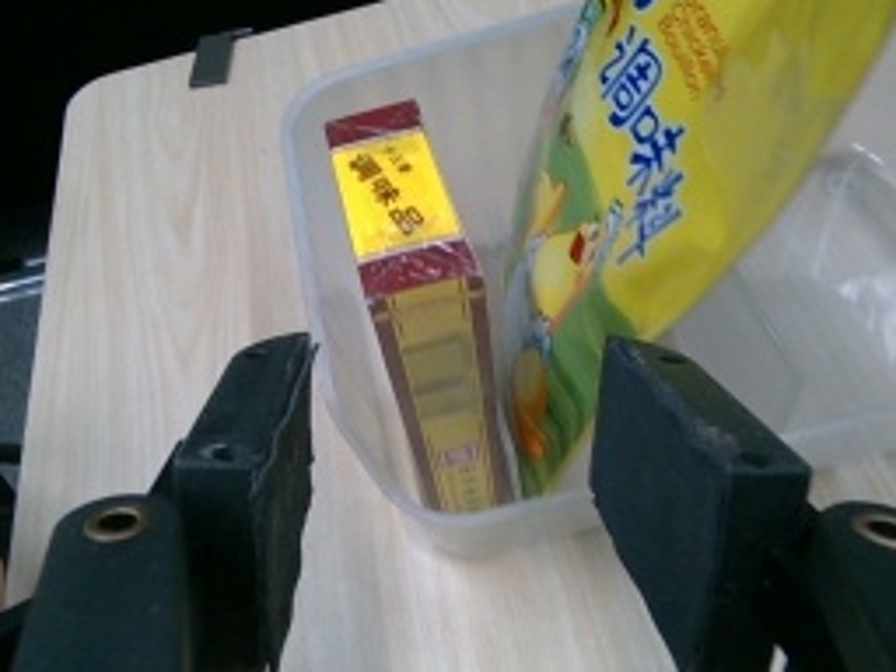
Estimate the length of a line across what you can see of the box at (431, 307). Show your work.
True span ≈ 2.2 cm
Edges: (375, 324), (483, 293)
Span in the image = √((483 - 375)² + (324 - 293)²) = 112 px
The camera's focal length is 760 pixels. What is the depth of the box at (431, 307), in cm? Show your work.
Depth = focal length · true span / span in the image = 760 · 2.2 / 112 = 14.9 cm
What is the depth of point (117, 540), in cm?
6.4
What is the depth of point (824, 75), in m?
0.101
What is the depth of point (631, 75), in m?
0.168
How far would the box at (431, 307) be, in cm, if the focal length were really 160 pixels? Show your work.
Depth = focal length · true span / span in the image = 160 · 2.2 / 112 = 3.1 cm
